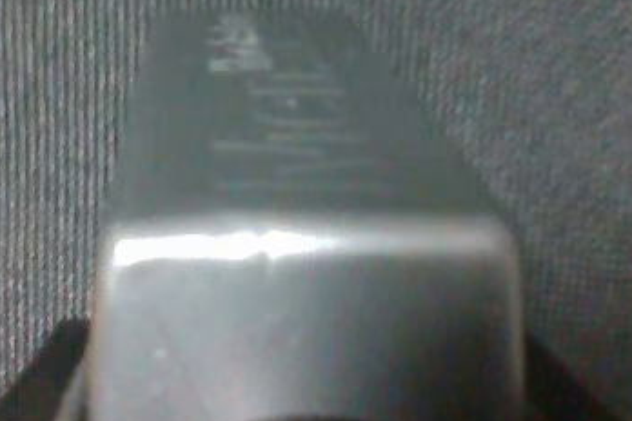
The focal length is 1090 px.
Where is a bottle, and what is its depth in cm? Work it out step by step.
Location: (296, 276)
Edge pixels: (97, 277), (520, 277)
Size in the image = 520 - 97 = 423 px
Real size: about 3.6 cm
Depth = focal length * real size / size in the image = 1090 * 3.6 / 423 = 9.3 cm
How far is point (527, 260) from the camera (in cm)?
21.2
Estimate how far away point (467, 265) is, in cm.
9.2
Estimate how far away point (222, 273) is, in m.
0.091
